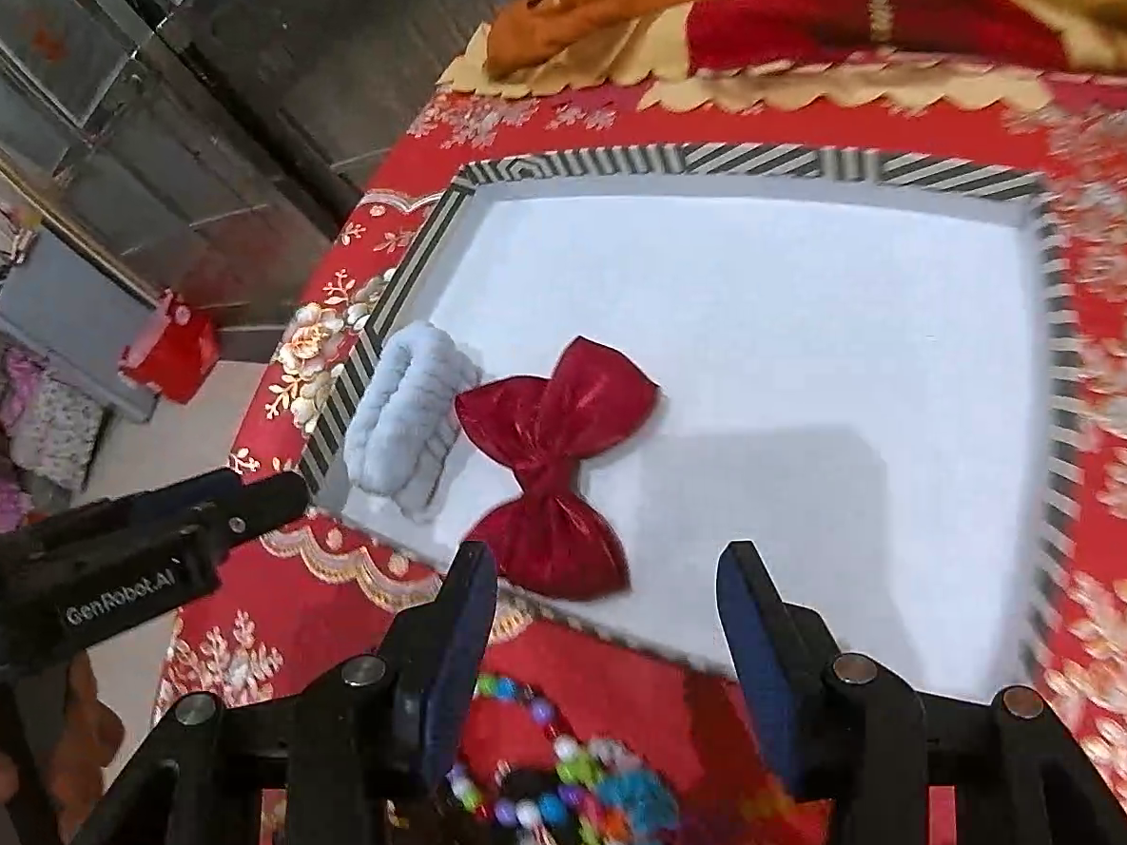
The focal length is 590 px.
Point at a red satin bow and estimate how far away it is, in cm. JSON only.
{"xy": [559, 463], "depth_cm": 23.9}
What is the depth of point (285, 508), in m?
0.190
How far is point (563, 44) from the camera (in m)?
0.421
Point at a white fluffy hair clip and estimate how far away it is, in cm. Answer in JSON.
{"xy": [407, 434], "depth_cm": 25.3}
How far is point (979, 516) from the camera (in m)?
0.182
